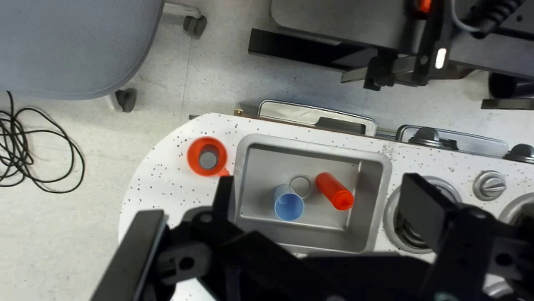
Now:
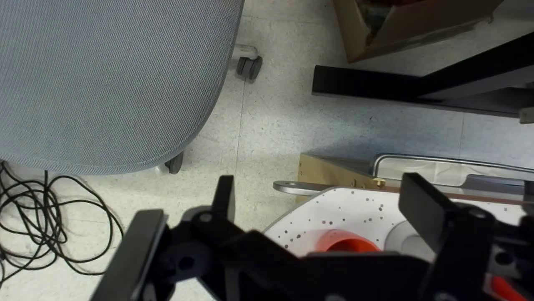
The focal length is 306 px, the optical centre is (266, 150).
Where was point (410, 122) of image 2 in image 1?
[327, 83]
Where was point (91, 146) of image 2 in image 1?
[53, 78]
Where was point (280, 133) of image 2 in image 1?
[220, 85]
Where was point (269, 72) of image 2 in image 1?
[213, 30]
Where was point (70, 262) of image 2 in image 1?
[37, 182]
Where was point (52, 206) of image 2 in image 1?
[19, 134]
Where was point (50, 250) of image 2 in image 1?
[18, 171]
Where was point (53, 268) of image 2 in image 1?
[22, 186]
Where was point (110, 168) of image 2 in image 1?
[68, 95]
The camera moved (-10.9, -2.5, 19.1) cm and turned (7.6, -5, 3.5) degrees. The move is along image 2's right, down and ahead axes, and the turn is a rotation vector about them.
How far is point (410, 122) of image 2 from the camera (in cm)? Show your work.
Same point in image 1: (327, 83)
Lens distortion: small
Corrected for the turn = (327, 83) rotated by (-7.6, 5, -3.5) degrees = (351, 119)
Disparity in x = 351 - 410 = -59 px
Pixels from centre = 351 - 266 = 85 px
Depth = (focal length × move right - pixels from centre × move ahead) / disparity = (306 × (-10.9) - 85 × 19.1) / (-59) = (-3335.4 - 1623.5) / (-59) = -4958.9 / (-59) = 84.0 cm
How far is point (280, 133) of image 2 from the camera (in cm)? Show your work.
Same point in image 1: (220, 85)
Lens distortion: small
Corrected for the turn = (220, 85) rotated by (-7.6, 5, -3.5) degrees = (245, 129)
Disparity in x = 245 - 280 = -35 px
Pixels from centre = 245 - 266 = -21 px
Depth = (focal length × move right - pixels from centre × move ahead) / disparity = (306 × (-10.9) - (-21) × 19.1) / (-35) = (-3335.4 - (-401.1)) / (-35) = -2934.3 / (-35) = 83.8 cm
